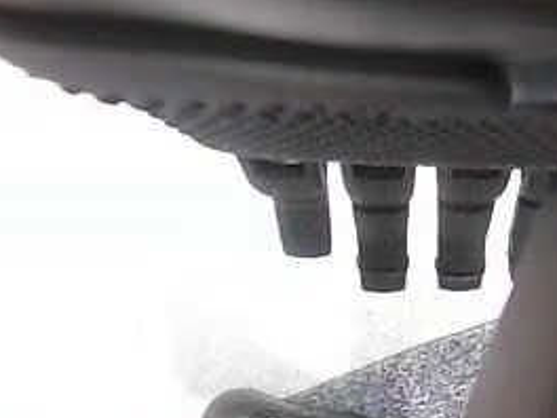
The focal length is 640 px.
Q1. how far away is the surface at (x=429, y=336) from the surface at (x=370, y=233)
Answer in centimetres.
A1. roughly 38 centimetres

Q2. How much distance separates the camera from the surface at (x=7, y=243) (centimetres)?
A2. I'd estimate 60 centimetres.

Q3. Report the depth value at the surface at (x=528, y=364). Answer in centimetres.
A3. 7 centimetres.

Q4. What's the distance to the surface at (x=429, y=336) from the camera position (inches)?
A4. Maybe 21 inches.

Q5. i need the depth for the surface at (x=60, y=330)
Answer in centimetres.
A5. The camera is 57 centimetres from the surface at (x=60, y=330).

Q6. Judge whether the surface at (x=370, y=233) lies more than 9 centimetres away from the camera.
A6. yes

